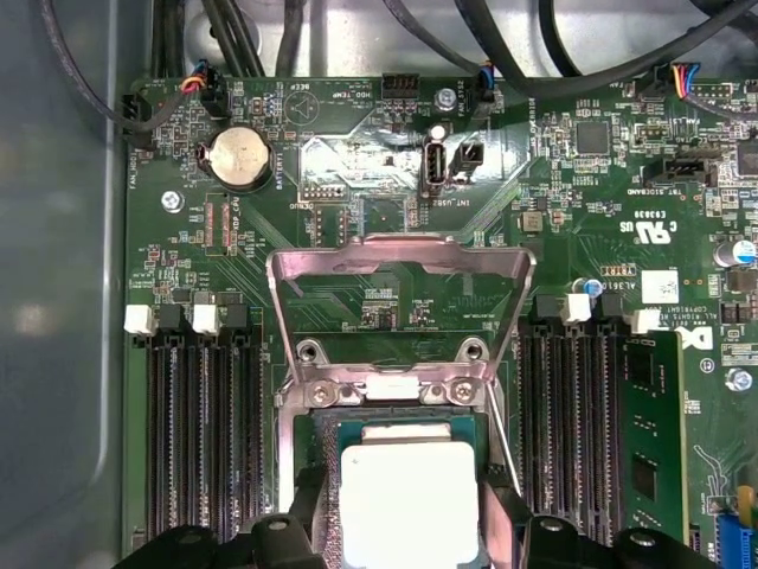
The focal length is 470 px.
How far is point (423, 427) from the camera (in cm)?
14.1
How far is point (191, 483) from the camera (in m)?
0.154
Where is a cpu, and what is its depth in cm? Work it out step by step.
Location: (409, 504)
Endpoints: (339, 496), (477, 496)
Size in the image = 477 - 339 = 138 px
Physical size: about 3.8 cm
Distance = focal length * physical size / size in the image = 470 * 3.8 / 138 = 12.9 cm
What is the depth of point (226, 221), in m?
0.161
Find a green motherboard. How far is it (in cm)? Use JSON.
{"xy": [238, 254], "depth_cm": 16.0}
